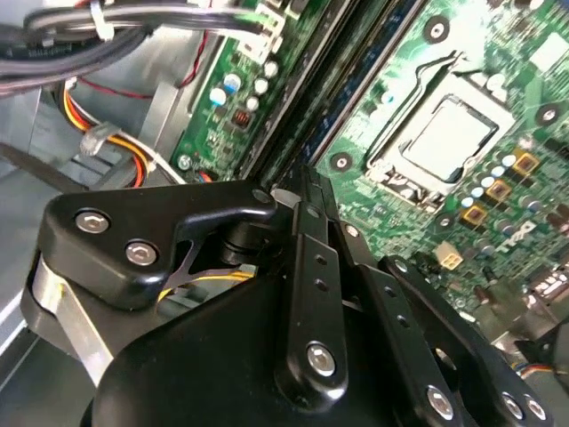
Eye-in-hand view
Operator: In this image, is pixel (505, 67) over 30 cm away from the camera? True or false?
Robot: False.
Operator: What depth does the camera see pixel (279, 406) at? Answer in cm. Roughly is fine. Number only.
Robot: 6
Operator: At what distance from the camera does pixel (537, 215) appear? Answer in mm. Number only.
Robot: 208
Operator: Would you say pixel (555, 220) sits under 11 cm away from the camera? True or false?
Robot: False.
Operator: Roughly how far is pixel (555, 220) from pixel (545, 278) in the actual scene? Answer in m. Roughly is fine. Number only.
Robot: 0.04
